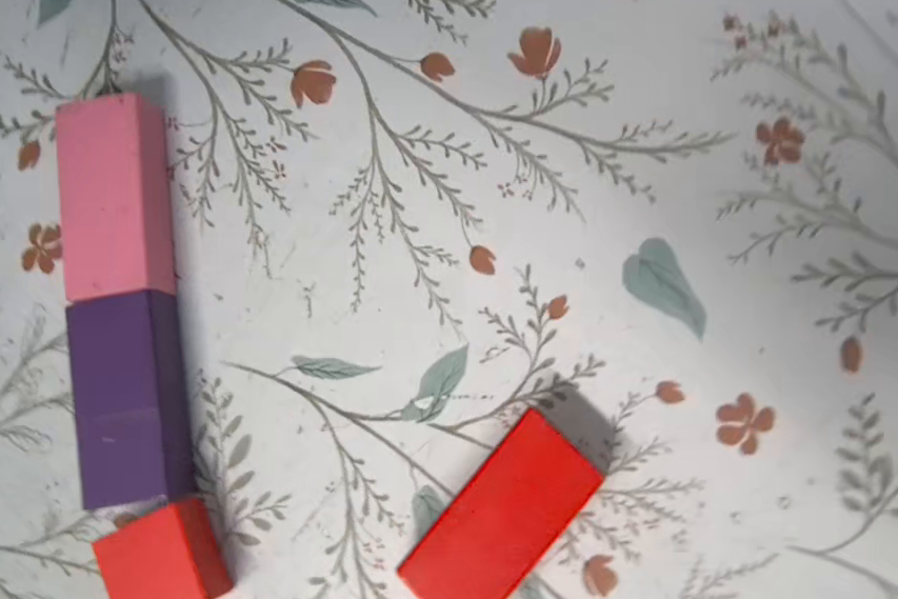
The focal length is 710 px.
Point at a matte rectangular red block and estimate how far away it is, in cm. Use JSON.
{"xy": [498, 526], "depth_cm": 20.0}
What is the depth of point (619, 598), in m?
0.209
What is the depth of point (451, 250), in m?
0.223
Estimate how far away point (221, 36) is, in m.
0.237
